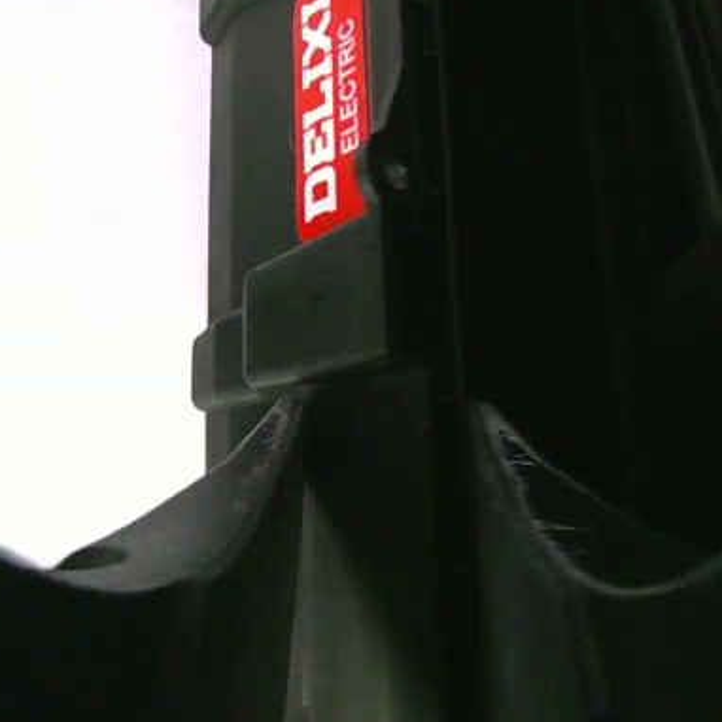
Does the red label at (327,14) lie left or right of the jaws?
Left.
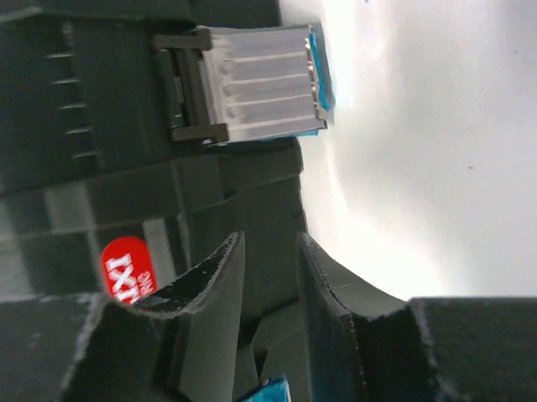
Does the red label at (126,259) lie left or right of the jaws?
Left.
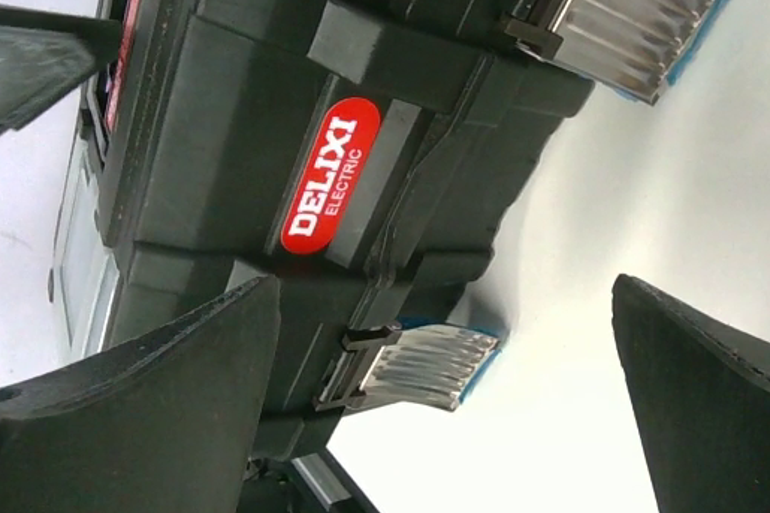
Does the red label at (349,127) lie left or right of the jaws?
Left.
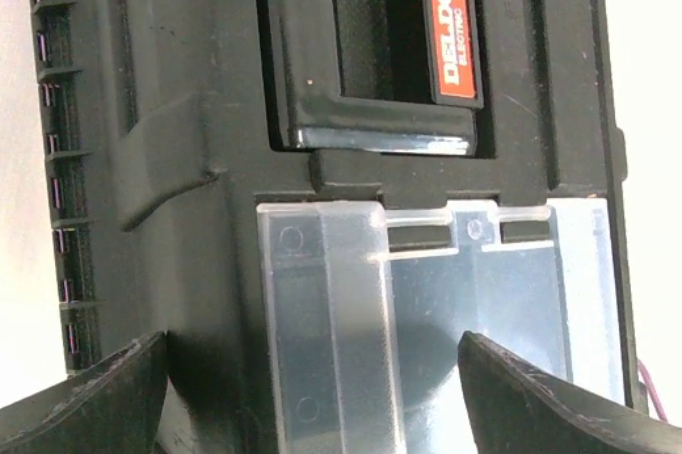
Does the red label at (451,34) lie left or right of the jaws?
Right.
